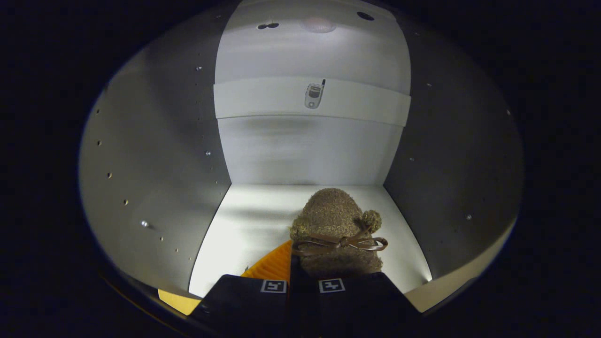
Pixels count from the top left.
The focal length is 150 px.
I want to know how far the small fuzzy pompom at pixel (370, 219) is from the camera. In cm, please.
11.3 centimetres

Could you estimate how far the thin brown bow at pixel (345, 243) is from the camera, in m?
0.095 metres

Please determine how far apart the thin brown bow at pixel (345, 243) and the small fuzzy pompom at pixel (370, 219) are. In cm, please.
3.3 centimetres

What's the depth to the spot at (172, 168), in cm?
12.8 centimetres

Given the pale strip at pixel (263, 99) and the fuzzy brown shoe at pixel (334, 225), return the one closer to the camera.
The fuzzy brown shoe

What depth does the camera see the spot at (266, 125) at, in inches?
9.4 inches

